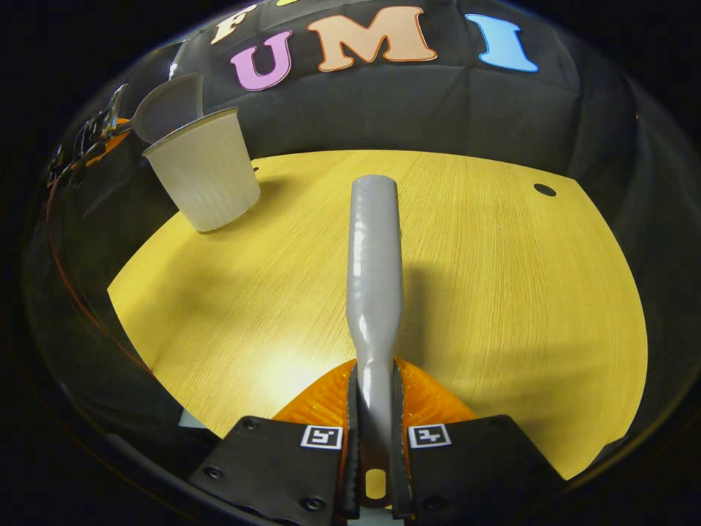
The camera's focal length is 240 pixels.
Input: depth from camera for the yellow wooden table at (507, 292)
Output: Around 0.177m
Input: Compute the depth of the black cloth wall at (419, 109) in camera coordinates.
Output: Around 0.402m
Input: The spot at pixel (288, 290) is less than 0.3m from camera, true? Yes or no?
Output: Yes
